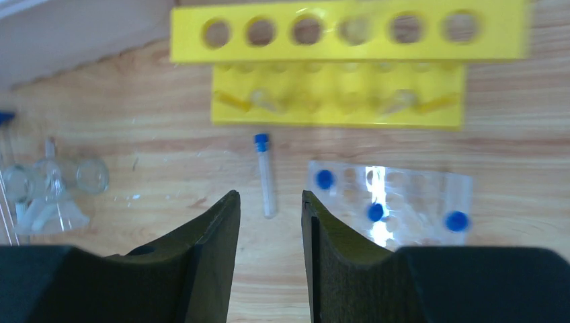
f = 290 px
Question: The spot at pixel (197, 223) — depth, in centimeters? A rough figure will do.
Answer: About 10cm

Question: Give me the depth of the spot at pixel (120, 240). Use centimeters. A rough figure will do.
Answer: About 32cm

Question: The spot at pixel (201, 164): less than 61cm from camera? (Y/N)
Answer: Y

